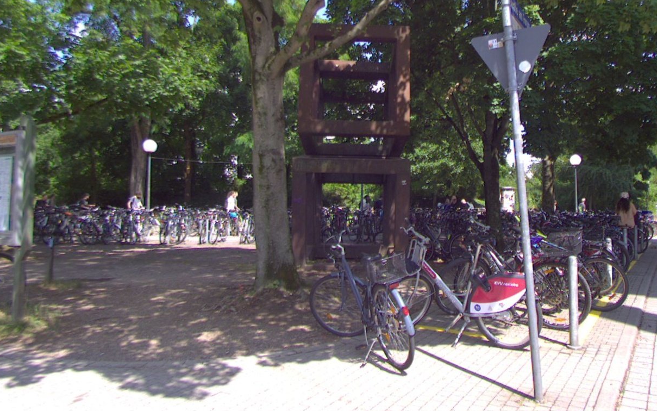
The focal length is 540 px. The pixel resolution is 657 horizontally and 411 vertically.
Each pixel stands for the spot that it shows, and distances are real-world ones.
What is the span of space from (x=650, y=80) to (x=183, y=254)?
1168cm

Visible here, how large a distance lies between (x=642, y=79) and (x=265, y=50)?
8621 mm

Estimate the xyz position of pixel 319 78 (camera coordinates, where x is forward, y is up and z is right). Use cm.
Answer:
(1316, 300, -19)

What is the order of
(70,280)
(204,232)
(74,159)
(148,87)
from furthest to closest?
1. (74,159)
2. (204,232)
3. (148,87)
4. (70,280)

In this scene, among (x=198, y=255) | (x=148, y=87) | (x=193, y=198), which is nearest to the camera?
(x=148, y=87)

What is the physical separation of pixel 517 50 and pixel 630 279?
21.1 feet

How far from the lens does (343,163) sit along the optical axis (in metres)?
9.96

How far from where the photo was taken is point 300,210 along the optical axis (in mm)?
10118

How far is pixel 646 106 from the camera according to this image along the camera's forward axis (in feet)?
35.6

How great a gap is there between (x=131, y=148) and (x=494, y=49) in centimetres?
2916

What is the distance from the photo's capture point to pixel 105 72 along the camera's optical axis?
13542 millimetres

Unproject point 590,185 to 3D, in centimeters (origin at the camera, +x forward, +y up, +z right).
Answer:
(4226, 153, 2140)

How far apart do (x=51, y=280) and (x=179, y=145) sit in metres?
29.6

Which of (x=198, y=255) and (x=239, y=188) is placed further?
(x=239, y=188)

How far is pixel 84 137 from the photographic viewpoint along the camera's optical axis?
32.9 meters

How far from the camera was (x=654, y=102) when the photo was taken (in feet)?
35.5

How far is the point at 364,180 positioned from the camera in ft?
47.7

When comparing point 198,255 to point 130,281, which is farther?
point 198,255

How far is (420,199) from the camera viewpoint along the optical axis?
39.9 m

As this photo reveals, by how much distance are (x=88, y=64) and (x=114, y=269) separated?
4.36 meters

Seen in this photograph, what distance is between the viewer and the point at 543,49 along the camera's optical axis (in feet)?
12.3

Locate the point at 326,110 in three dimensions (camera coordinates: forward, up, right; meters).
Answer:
(16.41, 2.79, -0.05)

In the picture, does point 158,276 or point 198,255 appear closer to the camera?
point 158,276
